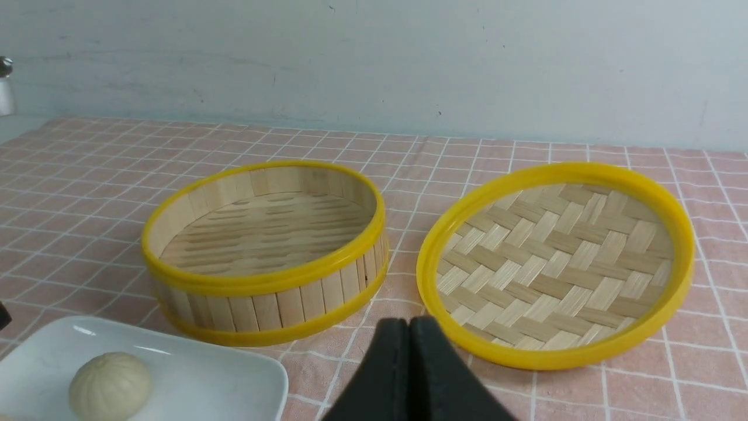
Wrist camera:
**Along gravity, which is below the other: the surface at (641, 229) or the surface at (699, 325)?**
The surface at (699, 325) is lower.

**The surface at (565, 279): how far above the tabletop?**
Its height is 2 centimetres.

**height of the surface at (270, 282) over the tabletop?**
It's 6 centimetres up.

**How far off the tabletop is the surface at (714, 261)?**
Its height is 0 centimetres.

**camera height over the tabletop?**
The camera is at 31 centimetres.

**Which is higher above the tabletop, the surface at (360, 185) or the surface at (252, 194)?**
It's the surface at (360, 185).

